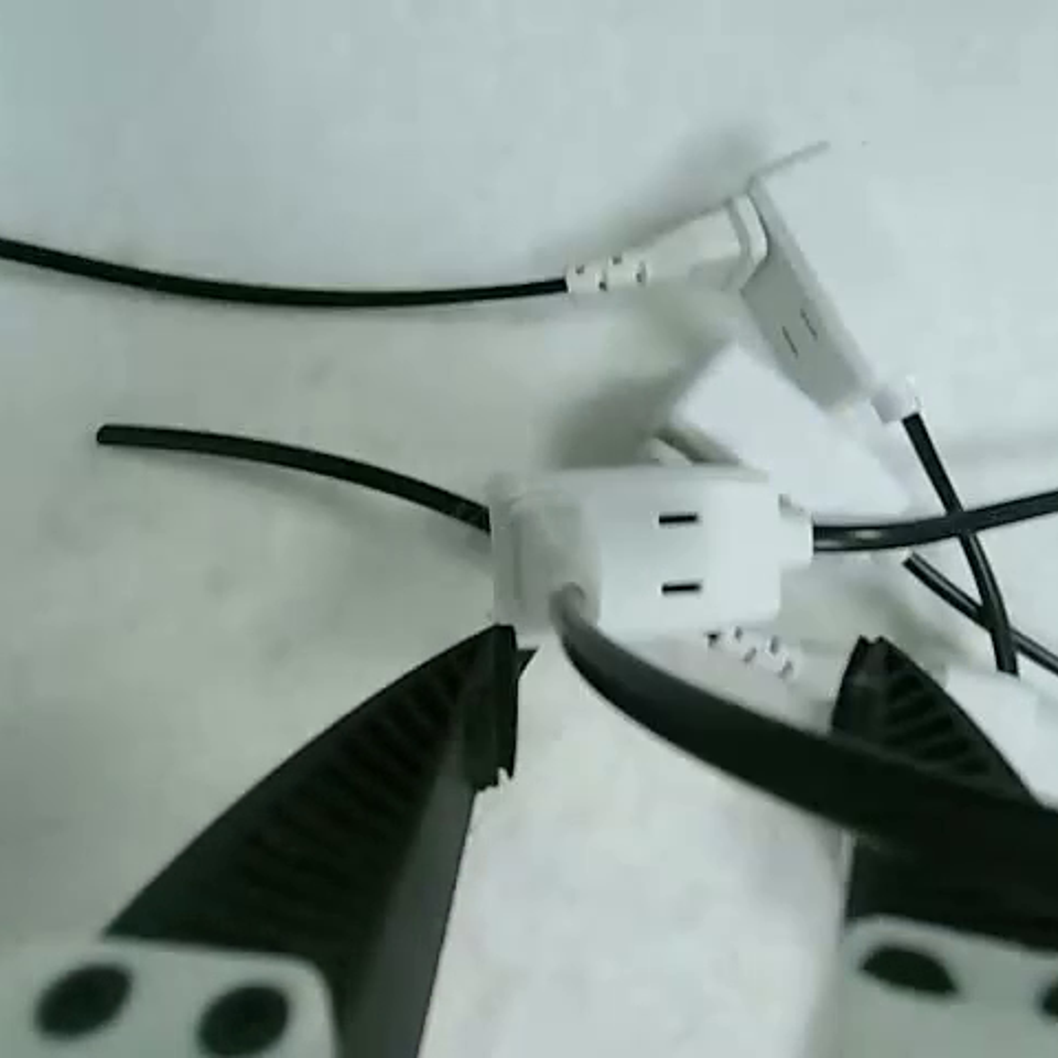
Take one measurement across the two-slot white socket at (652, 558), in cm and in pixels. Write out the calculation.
True size ~ 3.0 cm
Edge pixels: (649, 465), (656, 634)
Size in the image = sqrt((656 - 649)**2 + (634 - 465)**2) = 169 px
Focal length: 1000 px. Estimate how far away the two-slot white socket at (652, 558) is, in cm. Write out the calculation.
Distance = focal length * true size / size in the image = 1000 * 3.0 / 169 = 17.8 cm
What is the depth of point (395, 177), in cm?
21.9
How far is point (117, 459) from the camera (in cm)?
20.3
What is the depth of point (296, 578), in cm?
20.3
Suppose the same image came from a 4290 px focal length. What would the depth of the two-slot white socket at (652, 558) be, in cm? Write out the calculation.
Distance = focal length * true size / size in the image = 4290 * 3.0 / 169 = 76.2 cm
